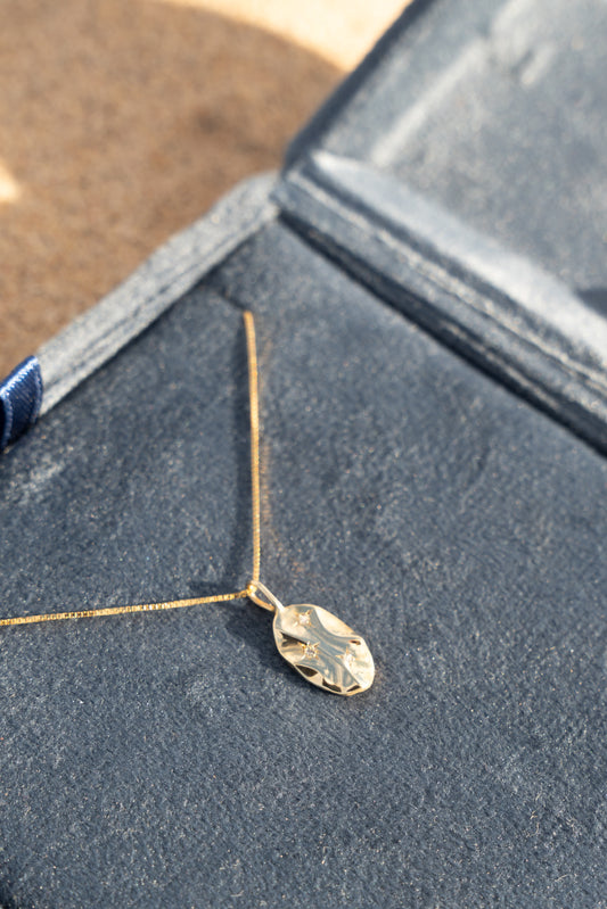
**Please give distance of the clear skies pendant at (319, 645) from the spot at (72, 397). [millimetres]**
45 mm

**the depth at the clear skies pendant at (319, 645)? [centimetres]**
12.9 cm

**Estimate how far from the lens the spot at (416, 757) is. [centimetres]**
12.8 cm

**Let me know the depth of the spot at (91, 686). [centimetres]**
12.9 cm

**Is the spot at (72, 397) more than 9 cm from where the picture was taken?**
yes

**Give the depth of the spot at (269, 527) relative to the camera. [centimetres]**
14.1 cm

